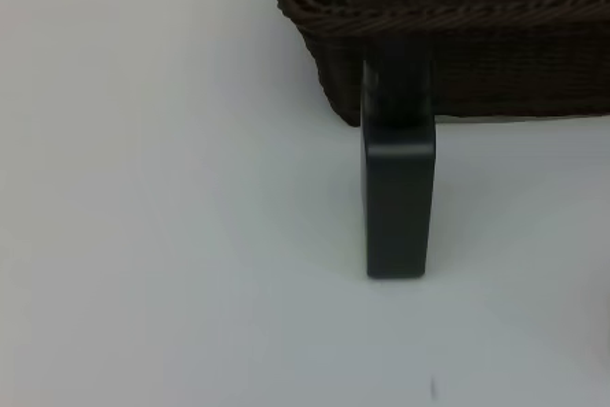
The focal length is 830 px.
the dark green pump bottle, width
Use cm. 3.4 centimetres
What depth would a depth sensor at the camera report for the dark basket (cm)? 46.9 centimetres
